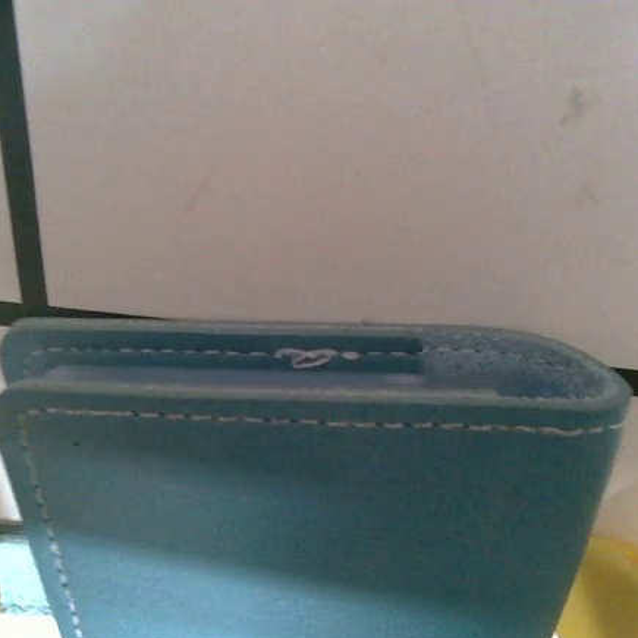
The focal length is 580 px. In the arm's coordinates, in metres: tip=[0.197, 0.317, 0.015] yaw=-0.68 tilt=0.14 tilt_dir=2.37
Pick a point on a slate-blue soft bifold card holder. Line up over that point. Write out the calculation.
Slate-blue soft bifold card holder: at (279, 514)
Going straight down, the gripper lands at: (270, 572)
Error right in the image ~ 0.003 m
Error up in the image ~ 0.023 m
Image right, in the arm's axes = (cos(yaw), sin(yaw)) = (cos(-0.68), sin(-0.68)) = (0.778, -0.629)
Image up, in the arm's axes = (-sin(yaw), cos(yaw)) = (0.629, 0.778)
Move = error right * image right + error up * image up = 0.003 * (0.778, -0.629) + 0.023 * (0.629, 0.778) = (0.017, 0.016) m
Goal = tip + move = (0.197, 0.317) + (0.017, 0.016) = (0.214, 0.333) m
Distance to move = sqrt(0.017**2 + 0.016**2) = 0.023 m
Lined up before moving (within 0.02 m)? 0.023 >= 0.02, so no
